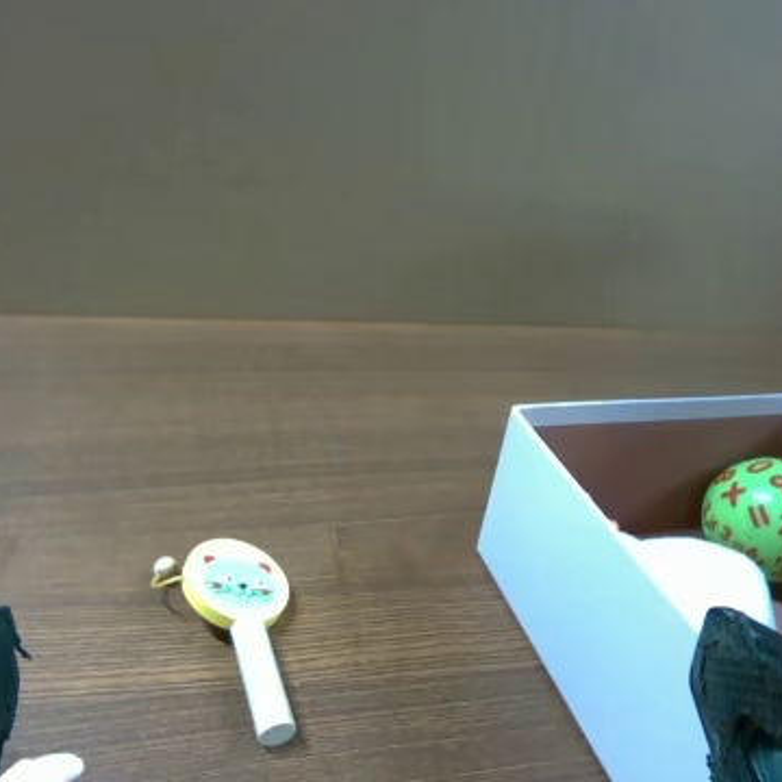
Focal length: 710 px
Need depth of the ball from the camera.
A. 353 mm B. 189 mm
A
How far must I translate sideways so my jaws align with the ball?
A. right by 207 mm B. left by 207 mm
A
